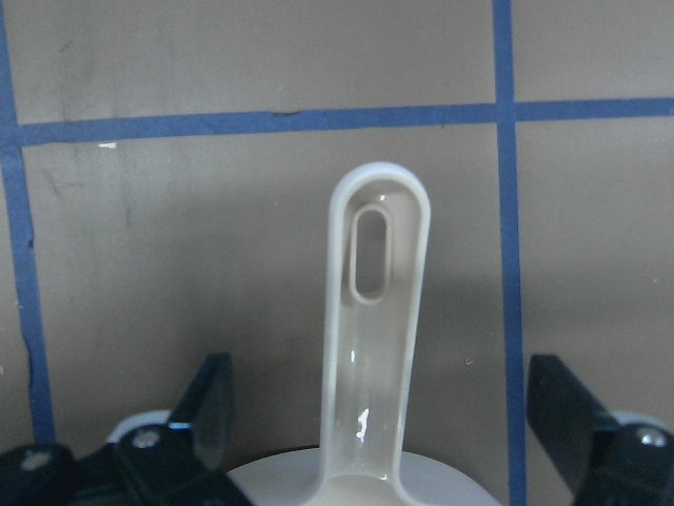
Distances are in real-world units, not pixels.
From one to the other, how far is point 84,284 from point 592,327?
0.256 meters

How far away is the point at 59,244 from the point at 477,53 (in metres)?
0.224

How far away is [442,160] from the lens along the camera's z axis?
0.245 m

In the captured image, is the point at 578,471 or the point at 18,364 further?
the point at 18,364

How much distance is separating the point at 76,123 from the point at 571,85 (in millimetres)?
245

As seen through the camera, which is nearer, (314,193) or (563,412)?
(563,412)

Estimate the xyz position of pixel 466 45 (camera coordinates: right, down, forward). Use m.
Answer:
(0.062, -0.103, 0.243)

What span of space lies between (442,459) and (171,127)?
21.5 centimetres

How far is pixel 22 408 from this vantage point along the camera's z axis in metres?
0.233

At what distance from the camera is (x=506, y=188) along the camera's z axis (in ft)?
0.814

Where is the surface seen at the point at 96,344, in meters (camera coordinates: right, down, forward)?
(-0.118, 0.045, 0.235)

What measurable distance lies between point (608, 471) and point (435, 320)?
15.7cm

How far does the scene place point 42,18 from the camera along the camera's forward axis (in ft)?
0.746

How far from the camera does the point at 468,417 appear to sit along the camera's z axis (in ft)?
0.825

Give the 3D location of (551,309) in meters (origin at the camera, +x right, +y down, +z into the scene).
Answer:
(0.109, 0.030, 0.253)

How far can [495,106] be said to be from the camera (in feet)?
0.805

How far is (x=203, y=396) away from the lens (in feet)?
0.380

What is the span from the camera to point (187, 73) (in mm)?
233

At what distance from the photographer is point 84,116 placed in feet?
0.754

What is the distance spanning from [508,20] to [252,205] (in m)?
0.158

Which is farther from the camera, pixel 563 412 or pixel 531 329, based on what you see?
pixel 531 329

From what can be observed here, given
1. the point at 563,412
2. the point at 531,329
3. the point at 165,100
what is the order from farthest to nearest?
the point at 531,329
the point at 165,100
the point at 563,412

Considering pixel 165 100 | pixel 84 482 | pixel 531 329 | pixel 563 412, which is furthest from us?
pixel 531 329
